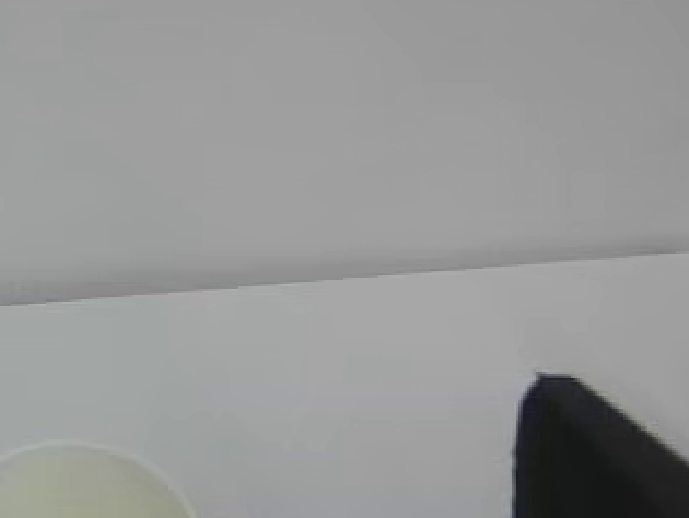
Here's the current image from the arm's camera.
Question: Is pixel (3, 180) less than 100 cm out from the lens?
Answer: yes

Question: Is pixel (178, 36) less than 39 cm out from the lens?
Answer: no

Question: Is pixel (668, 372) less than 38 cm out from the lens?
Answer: no

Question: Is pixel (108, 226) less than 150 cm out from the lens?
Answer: yes

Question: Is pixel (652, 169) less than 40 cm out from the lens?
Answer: no

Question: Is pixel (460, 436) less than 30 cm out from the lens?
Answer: no

